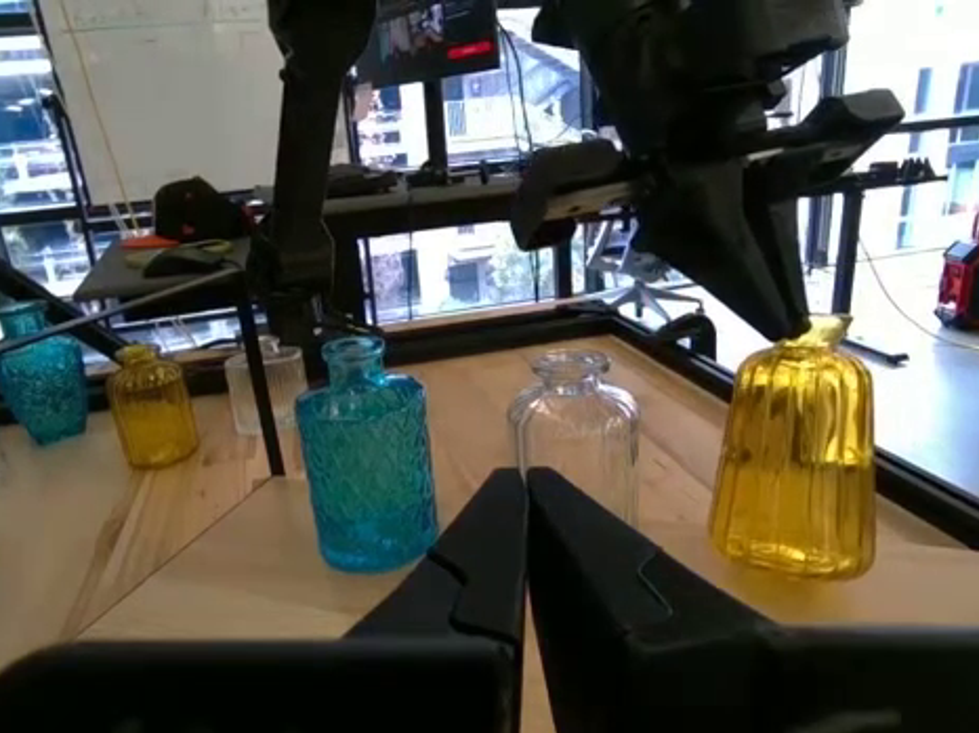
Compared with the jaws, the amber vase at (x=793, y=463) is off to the right.
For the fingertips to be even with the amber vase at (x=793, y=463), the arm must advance 16.1 centimeters.
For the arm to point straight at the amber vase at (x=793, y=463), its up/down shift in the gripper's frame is 7.8 centimeters down.
